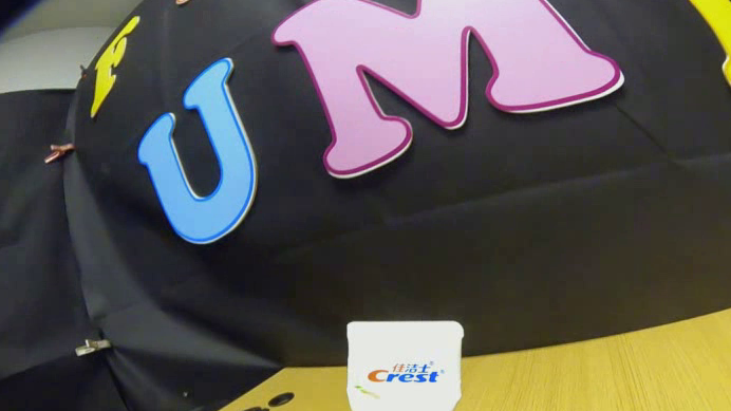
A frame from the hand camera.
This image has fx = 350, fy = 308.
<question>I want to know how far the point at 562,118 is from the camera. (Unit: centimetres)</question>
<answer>Approximately 30.5 cm.</answer>
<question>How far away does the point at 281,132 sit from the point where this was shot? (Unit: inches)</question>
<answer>I'd say 17.9 in.</answer>
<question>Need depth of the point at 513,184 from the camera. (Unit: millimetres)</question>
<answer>Close to 343 mm.</answer>
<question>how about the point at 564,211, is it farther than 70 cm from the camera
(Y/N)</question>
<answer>N.</answer>
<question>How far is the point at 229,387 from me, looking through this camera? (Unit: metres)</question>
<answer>About 0.656 m from the camera.</answer>
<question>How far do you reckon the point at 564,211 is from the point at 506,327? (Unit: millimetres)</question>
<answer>Best guess: 184 mm.</answer>
